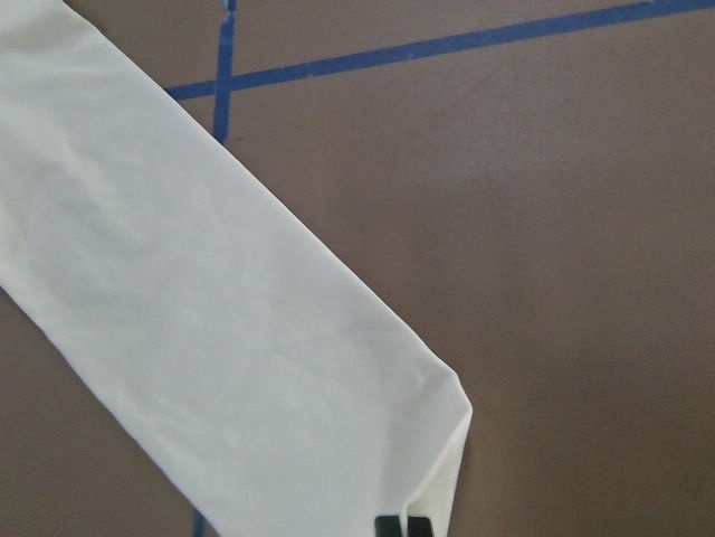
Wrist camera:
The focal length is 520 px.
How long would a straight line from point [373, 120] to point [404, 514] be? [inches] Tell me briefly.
Straight line: 7.5 inches.

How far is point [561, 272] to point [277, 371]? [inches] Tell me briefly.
Around 5.5 inches, point to point.

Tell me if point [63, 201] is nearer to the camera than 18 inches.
yes

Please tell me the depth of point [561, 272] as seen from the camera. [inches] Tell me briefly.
Estimated at 9.2 inches.

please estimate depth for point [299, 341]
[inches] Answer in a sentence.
The depth is 9.9 inches.

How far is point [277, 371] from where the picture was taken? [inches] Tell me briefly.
9.9 inches or so.

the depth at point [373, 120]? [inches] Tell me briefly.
Roughly 10.9 inches from the viewpoint.

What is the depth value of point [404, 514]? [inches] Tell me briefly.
8.5 inches, roughly.

